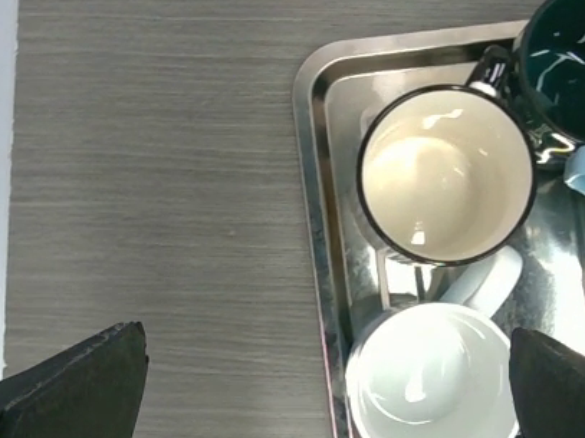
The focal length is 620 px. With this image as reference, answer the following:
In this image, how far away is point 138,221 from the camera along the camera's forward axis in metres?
0.406

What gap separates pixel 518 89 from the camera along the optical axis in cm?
31.8

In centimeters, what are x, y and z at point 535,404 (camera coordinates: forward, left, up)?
(12.3, -5.1, -3.8)

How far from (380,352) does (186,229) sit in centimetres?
15.7

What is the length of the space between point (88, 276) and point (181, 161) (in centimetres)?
9.5

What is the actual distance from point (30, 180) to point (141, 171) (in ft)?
0.235

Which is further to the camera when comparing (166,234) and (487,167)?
(166,234)

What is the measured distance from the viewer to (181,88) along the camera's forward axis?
1.353 ft

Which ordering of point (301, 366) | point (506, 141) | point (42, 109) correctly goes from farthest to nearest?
point (42, 109) > point (301, 366) > point (506, 141)

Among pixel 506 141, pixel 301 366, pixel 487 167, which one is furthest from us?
pixel 301 366

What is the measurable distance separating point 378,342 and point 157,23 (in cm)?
25.4

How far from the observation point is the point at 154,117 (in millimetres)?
412

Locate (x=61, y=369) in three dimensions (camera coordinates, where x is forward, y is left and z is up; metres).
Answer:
(0.110, 0.040, -0.027)

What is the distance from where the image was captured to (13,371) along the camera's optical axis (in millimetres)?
399

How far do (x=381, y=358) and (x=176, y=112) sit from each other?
208 millimetres

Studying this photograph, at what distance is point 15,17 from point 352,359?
1.024 ft

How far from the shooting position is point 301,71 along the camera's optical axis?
0.403 m

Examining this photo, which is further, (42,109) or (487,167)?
(42,109)

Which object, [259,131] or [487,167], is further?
[259,131]

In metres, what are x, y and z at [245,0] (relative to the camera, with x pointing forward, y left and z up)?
(0.416, 0.030, 0.141)

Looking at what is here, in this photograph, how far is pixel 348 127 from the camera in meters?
0.403

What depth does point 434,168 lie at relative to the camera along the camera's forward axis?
395mm

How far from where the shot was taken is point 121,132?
41.2 centimetres
